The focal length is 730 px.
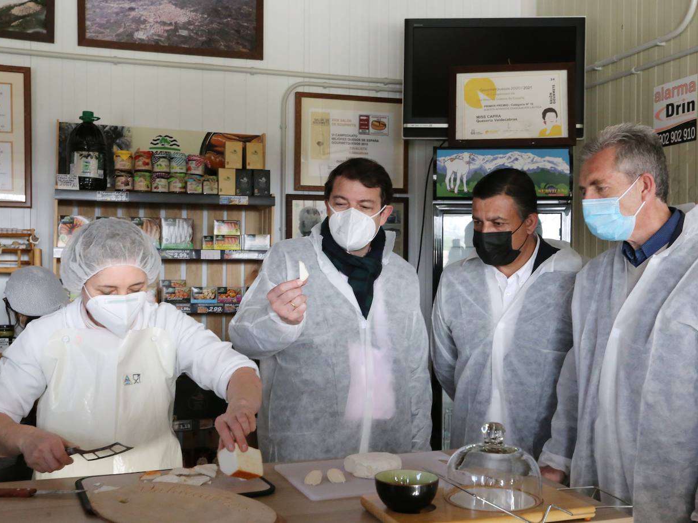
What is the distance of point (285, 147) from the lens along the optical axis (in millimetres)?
4635

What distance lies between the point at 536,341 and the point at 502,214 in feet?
1.52

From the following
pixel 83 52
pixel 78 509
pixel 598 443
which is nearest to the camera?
pixel 78 509

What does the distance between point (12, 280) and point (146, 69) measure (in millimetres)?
1633

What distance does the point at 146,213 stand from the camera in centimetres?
437

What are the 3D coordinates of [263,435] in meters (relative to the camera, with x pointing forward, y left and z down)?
(2.58, 0.30, 0.62)

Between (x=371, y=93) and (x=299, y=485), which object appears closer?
(x=299, y=485)

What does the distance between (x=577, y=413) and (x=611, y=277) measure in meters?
0.44

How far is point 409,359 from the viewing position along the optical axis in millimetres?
2620

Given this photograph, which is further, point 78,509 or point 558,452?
point 558,452

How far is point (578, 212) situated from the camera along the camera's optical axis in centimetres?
450

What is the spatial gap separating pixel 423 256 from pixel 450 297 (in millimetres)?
2116

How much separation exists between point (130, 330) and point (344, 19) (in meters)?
3.23

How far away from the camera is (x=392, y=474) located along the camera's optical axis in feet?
4.74

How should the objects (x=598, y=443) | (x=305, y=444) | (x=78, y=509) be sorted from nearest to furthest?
(x=78, y=509), (x=598, y=443), (x=305, y=444)

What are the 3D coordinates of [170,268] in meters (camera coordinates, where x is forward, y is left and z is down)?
(4.41, 1.07, 0.04)

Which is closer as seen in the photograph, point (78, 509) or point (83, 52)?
point (78, 509)

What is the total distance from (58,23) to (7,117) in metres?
0.63

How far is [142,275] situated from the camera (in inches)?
83.3

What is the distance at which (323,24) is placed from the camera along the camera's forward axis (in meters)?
4.71

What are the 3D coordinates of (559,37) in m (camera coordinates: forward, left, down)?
(4.25, -1.23, -1.31)

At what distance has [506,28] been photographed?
4304 mm

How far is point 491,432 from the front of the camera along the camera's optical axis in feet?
5.14
